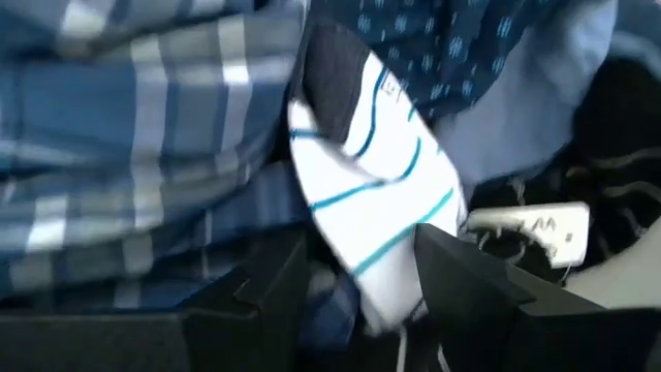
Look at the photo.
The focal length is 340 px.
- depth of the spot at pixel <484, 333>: 6.8 cm.
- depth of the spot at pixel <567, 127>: 15.4 cm.
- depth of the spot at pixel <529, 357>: 5.6 cm.
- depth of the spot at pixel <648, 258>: 16.8 cm.
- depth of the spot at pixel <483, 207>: 15.7 cm.
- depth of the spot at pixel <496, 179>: 15.9 cm.
